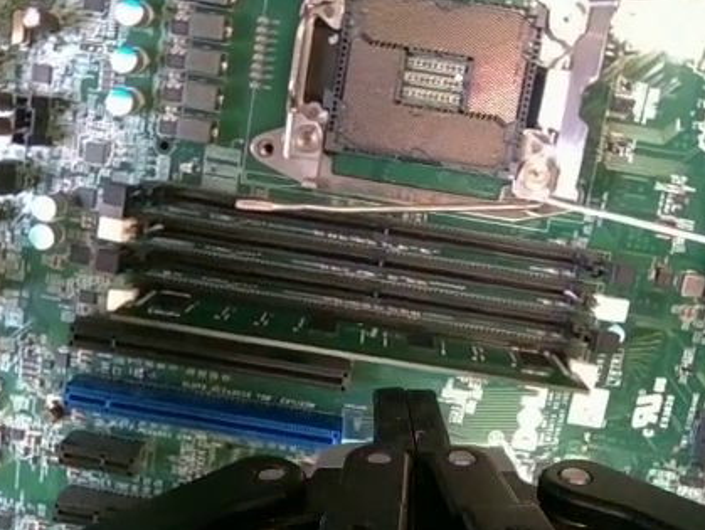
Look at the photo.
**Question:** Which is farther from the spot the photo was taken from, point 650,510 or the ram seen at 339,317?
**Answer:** the ram seen at 339,317

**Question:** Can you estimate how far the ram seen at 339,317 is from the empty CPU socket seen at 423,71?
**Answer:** approx. 8.0 centimetres

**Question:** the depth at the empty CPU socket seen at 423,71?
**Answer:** approx. 19.7 centimetres

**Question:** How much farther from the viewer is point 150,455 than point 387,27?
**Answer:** approx. 3.5 centimetres

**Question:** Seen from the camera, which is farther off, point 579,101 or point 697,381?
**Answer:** point 697,381

